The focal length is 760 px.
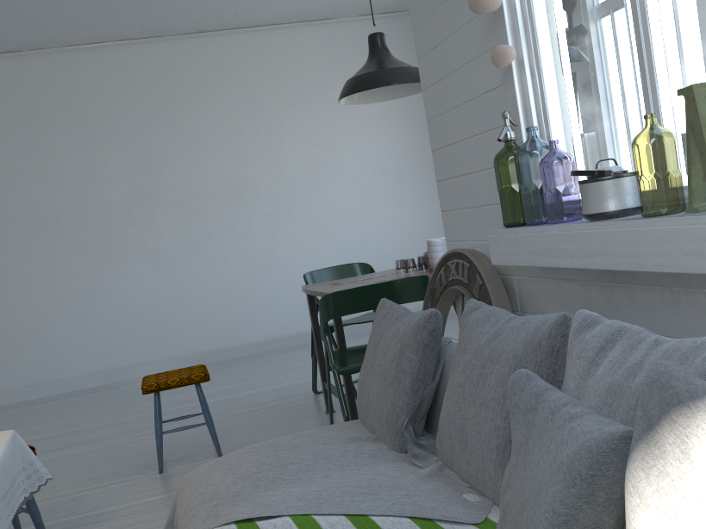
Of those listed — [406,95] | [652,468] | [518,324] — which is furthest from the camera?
[406,95]

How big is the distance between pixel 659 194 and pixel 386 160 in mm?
3094

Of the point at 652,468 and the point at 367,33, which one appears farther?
the point at 367,33

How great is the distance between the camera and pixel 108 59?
833 centimetres

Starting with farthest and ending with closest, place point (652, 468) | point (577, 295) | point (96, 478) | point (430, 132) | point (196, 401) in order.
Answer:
1. point (196, 401)
2. point (96, 478)
3. point (430, 132)
4. point (577, 295)
5. point (652, 468)

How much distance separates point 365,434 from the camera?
112 inches

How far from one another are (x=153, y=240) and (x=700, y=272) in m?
7.36

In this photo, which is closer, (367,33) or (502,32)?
(502,32)

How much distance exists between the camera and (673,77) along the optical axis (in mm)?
2093

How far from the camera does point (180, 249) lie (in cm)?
856

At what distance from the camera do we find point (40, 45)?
800 cm

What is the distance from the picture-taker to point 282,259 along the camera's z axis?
348 inches

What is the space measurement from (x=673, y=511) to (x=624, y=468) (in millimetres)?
204

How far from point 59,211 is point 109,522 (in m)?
5.07

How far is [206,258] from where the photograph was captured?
8.63 metres

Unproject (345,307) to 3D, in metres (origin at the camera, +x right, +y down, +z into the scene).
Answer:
(-0.04, 0.23, 4.05)

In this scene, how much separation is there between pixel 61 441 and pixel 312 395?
78.7 inches

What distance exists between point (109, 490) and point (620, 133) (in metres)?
3.56

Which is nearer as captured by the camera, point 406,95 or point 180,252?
point 406,95

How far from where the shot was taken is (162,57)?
8.48 m

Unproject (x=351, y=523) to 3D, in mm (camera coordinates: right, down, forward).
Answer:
(-5, 691, 2032)

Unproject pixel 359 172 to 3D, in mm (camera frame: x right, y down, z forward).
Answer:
(71, -1085, 9052)

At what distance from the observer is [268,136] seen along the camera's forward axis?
346 inches
